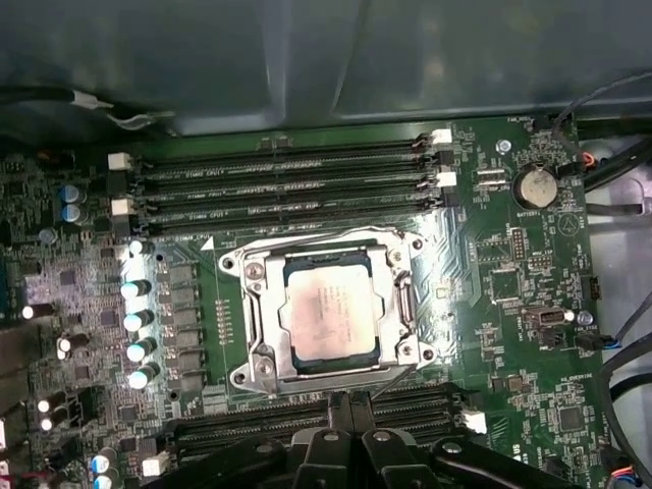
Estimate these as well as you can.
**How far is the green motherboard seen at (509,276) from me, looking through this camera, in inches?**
8.4 inches

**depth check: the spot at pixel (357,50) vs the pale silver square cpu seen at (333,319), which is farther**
The pale silver square cpu seen at (333,319)

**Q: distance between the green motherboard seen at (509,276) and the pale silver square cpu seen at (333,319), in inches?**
3.8 inches

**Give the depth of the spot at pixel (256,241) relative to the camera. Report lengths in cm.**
19.9 centimetres

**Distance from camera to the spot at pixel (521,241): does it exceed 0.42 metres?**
Nope

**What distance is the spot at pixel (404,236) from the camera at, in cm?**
20.4 centimetres

